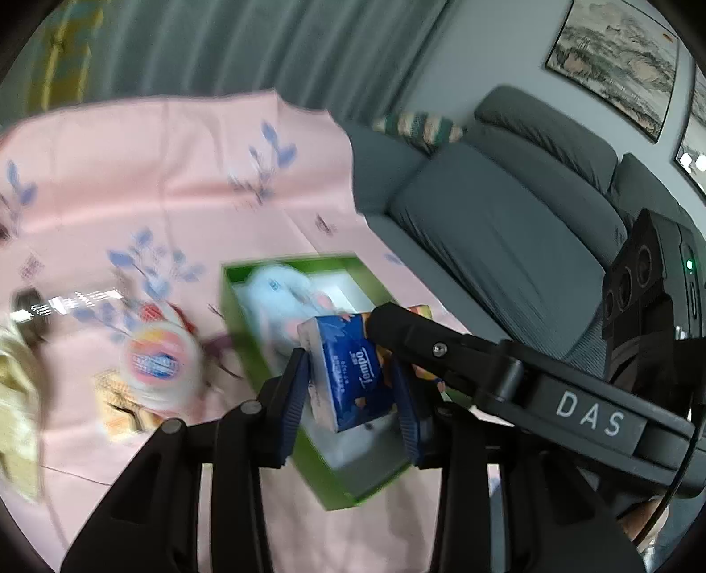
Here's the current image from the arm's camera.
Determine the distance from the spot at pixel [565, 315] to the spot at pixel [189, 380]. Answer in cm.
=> 78.4 centimeters
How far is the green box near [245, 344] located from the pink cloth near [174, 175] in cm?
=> 41.5 centimeters
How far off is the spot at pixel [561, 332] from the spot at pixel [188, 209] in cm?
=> 91.3 centimeters
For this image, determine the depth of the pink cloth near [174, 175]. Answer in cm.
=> 42.9 centimeters
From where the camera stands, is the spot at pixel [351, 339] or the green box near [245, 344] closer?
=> the spot at pixel [351, 339]
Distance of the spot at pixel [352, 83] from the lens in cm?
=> 100.9 centimeters
